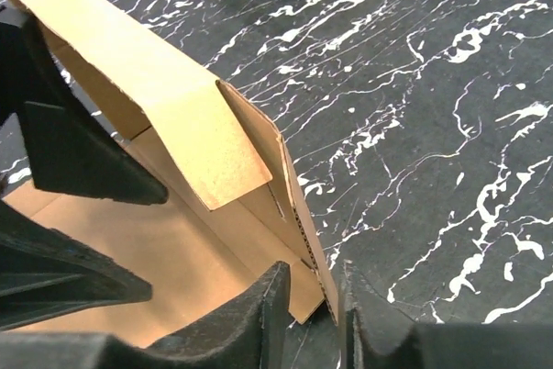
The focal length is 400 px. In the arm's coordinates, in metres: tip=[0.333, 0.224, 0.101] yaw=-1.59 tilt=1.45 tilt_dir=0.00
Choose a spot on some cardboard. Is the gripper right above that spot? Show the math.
Cardboard: pixel (197, 244)
Spot straight below the gripper: (345, 338)
Gap right in the image ≈ -0.098 m
Gap up in the image ≈ 0.069 m
Image right, in the arm's axes = (cos(yaw), sin(yaw)) = (cos(-1.59), sin(-1.59)) = (-0.019, -1.000)
Image up, in the arm's axes = (-sin(yaw), cos(yaw)) = (1.000, -0.019)
Move = gap right · image right + gap up · image up = -0.098 · (-0.019, -1.000) + 0.069 · (1.000, -0.019) = (0.071, 0.097) m
New position = tip + move = (0.333, 0.224) + (0.071, 0.097) = (0.404, 0.321) m
Distance to move = √(0.071² + 0.097²) = 0.120 m
Lined up (within 0.02 m)? 0.120 ≥ 0.02, so no
